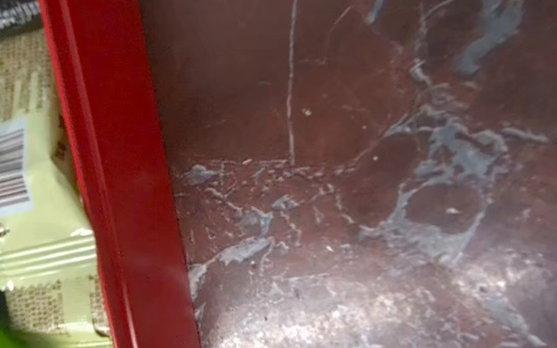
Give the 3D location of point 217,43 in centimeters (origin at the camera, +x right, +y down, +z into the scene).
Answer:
(-2.3, -4.4, 15.8)

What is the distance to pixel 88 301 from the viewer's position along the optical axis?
137 mm

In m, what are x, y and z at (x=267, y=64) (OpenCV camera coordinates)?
(-0.005, -0.036, 0.158)

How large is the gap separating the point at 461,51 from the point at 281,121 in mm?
56

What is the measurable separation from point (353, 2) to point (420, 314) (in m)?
0.10

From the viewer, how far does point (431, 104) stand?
15.6cm

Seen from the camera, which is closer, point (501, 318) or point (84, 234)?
point (84, 234)

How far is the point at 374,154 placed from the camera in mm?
160

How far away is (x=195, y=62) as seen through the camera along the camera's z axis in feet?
0.52

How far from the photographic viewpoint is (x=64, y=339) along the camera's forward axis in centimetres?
13.9

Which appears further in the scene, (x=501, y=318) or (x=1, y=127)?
(x=501, y=318)

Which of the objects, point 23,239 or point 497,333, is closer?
point 23,239

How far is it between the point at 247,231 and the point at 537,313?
95 millimetres

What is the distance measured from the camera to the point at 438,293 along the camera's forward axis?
6.56 inches

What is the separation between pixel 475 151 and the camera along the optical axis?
157 mm

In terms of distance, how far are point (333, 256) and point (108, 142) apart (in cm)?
9.1

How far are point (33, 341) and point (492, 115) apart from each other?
166 mm

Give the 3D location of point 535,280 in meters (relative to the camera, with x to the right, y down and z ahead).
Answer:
(0.077, 0.032, 0.163)

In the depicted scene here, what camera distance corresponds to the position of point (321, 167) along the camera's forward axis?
0.533 feet

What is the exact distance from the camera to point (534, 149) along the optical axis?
0.16m
